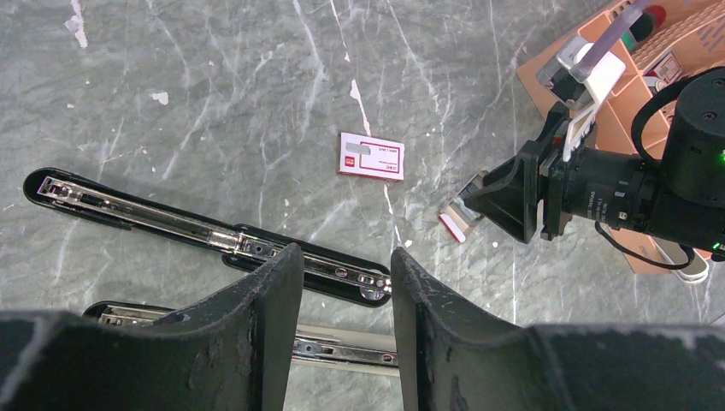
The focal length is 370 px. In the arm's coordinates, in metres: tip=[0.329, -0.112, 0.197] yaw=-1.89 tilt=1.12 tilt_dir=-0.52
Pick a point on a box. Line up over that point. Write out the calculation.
Box: pixel (371, 156)
Where the gripper would land: (272, 266)
Offset right in the image ~ 0.088 m
Offset up in the image ~ 0.108 m
Image right, in the arm's axes = (cos(yaw), sin(yaw)) = (cos(-1.89), sin(-1.89)) = (-0.314, -0.949)
Image up, in the arm's axes = (-sin(yaw), cos(yaw)) = (0.949, -0.314)
Move = offset right * image right + offset up * image up = 0.088 * (-0.314, -0.949) + 0.108 * (0.949, -0.314) = (0.075, -0.117) m
Goal = tip + move = (0.329, -0.112) + (0.075, -0.117) = (0.404, -0.229) m
Length of the move = sqrt(0.075**2 + (-0.117)**2) = 0.139 m
Lined up to begin with (within 0.02 m)? 0.139 >= 0.02, so no
